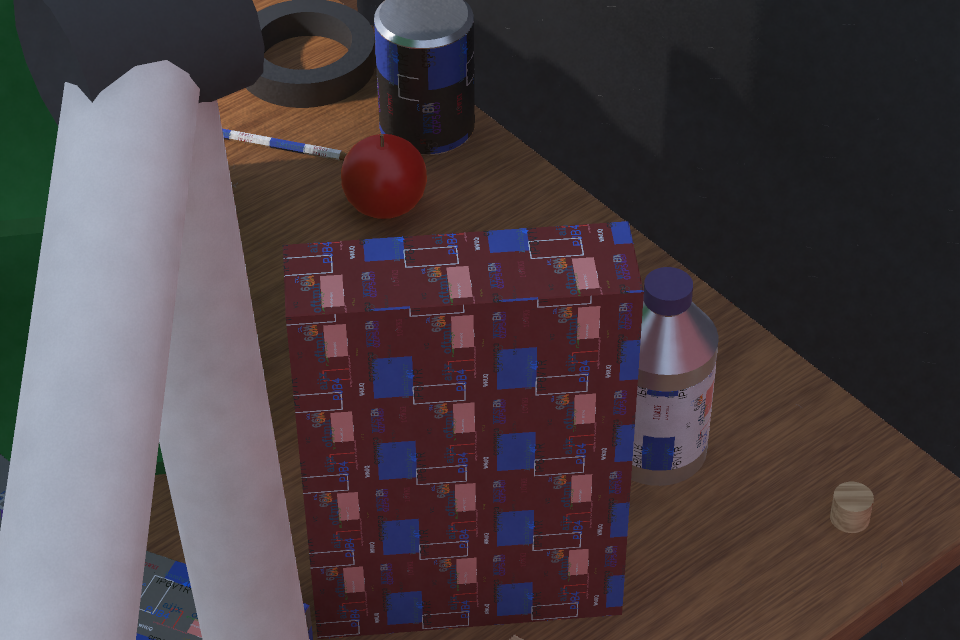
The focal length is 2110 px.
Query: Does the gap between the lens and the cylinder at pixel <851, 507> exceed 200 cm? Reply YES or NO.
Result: NO
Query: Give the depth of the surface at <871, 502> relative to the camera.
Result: 134 cm
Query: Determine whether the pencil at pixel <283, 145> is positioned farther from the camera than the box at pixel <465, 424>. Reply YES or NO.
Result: YES
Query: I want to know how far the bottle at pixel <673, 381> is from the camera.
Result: 131 cm
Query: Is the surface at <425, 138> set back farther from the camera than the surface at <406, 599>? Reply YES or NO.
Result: YES
